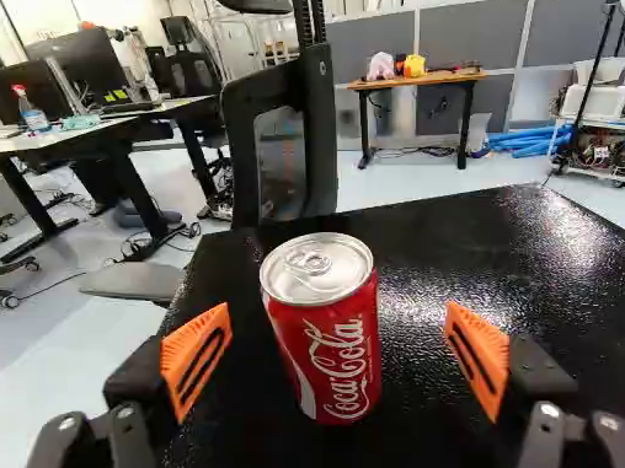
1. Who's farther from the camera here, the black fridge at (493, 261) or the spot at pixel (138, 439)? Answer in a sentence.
The black fridge at (493, 261) is deeper.
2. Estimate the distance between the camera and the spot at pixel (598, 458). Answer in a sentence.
I'd estimate 86 mm.
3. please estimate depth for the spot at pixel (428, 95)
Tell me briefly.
2724 mm.
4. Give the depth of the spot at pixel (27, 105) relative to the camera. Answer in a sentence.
The depth is 1681 mm.
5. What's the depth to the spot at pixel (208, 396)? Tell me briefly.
Around 220 mm.
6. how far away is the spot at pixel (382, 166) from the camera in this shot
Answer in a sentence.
It's 2788 mm away.
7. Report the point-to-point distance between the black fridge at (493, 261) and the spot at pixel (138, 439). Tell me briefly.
Around 302 mm, point to point.
